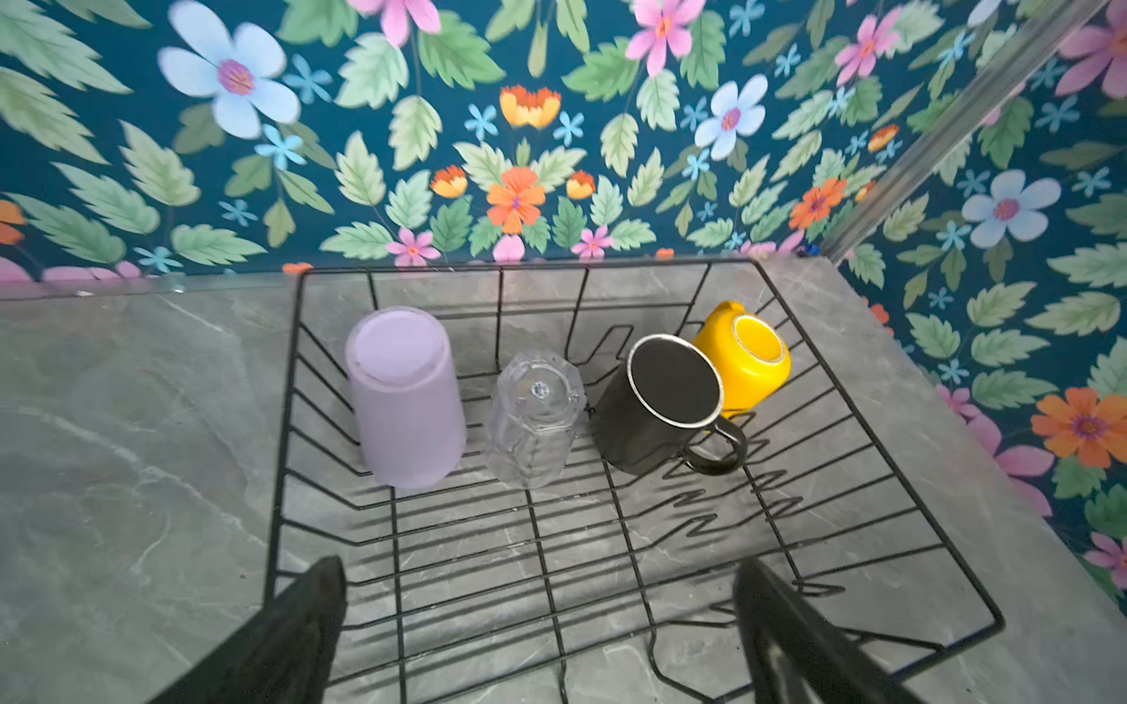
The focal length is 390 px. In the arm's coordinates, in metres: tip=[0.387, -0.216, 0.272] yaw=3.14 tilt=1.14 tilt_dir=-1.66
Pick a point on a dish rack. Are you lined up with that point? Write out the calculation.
Dish rack: pixel (561, 590)
Going straight down, the gripper lands at: (468, 656)
Error right in the picture ≈ 0.071 m
Error up in the picture ≈ 0.042 m
Picture right, in the arm's axes = (cos(yaw), sin(yaw)) = (cos(3.14), sin(3.14)) = (-1.000, 0.002)
Picture up, in the arm's axes = (-sin(yaw), cos(yaw)) = (-0.002, -1.000)
Move = error right · picture right + error up · picture up = 0.071 · (-1.000, 0.002) + 0.042 · (-0.002, -1.000) = (-0.071, -0.042) m
Goal = tip + move = (0.387, -0.216) + (-0.071, -0.042) = (0.316, -0.258) m
Length of the move = √((-0.071)² + (-0.042)²) = 0.082 m
Lined up (within 0.02 m)? 0.082 ≥ 0.02, so no
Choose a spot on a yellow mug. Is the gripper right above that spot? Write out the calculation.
Yellow mug: pixel (737, 341)
Going straight down, the gripper lands at: (468, 656)
Error right in the picture ≈ 0.199 m
Error up in the picture ≈ 0.199 m
Picture right, in the arm's axes = (cos(yaw), sin(yaw)) = (cos(3.14), sin(3.14)) = (-1.000, 0.002)
Picture up, in the arm's axes = (-sin(yaw), cos(yaw)) = (-0.002, -1.000)
Move = error right · picture right + error up · picture up = 0.199 · (-1.000, 0.002) + 0.199 · (-0.002, -1.000) = (-0.199, -0.199) m
Goal = tip + move = (0.387, -0.216) + (-0.199, -0.199) = (0.188, -0.415) m
Length of the move = √((-0.199)² + (-0.199)²) = 0.281 m
Lined up (within 0.02 m)? 0.281 ≥ 0.02, so no
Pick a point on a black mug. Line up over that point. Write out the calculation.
Black mug: pixel (663, 399)
Going straight down, the gripper lands at: (468, 656)
Error right in the picture ≈ 0.121 m
Error up in the picture ≈ 0.139 m
Picture right, in the arm's axes = (cos(yaw), sin(yaw)) = (cos(3.14), sin(3.14)) = (-1.000, 0.002)
Picture up, in the arm's axes = (-sin(yaw), cos(yaw)) = (-0.002, -1.000)
Move = error right · picture right + error up · picture up = 0.121 · (-1.000, 0.002) + 0.139 · (-0.002, -1.000) = (-0.121, -0.139) m
Goal = tip + move = (0.387, -0.216) + (-0.121, -0.139) = (0.266, -0.355) m
Length of the move = √((-0.121)² + (-0.139)²) = 0.184 m
Already lined up (within 0.02 m)? 0.184 ≥ 0.02, so no
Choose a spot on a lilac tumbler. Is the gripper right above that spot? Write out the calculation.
Lilac tumbler: pixel (397, 353)
Going straight down, the gripper lands at: (468, 656)
Error right in the picture ≈ -0.066 m
Error up in the picture ≈ 0.131 m
Picture right, in the arm's axes = (cos(yaw), sin(yaw)) = (cos(3.14), sin(3.14)) = (-1.000, 0.002)
Picture up, in the arm's axes = (-sin(yaw), cos(yaw)) = (-0.002, -1.000)
Move = error right · picture right + error up · picture up = -0.066 · (-1.000, 0.002) + 0.131 · (-0.002, -1.000) = (0.066, -0.131) m
Goal = tip + move = (0.387, -0.216) + (0.066, -0.131) = (0.453, -0.347) m
Length of the move = √(0.066² + (-0.131)²) = 0.147 m
Lined up (within 0.02 m)? 0.147 ≥ 0.02, so no
